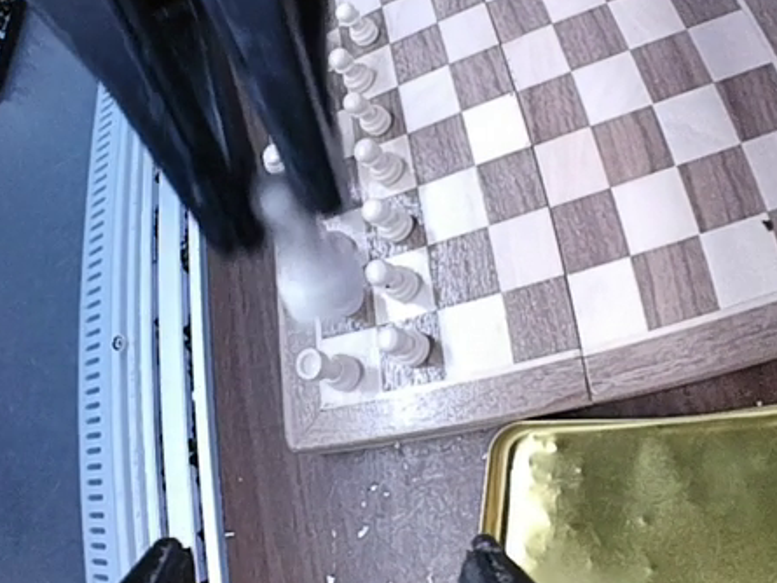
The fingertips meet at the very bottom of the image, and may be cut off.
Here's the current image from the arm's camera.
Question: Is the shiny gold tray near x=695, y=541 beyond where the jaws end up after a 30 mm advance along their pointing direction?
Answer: yes

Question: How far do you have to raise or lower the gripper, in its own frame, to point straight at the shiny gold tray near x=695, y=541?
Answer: 92 mm down

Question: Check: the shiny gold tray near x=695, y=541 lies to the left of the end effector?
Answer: no

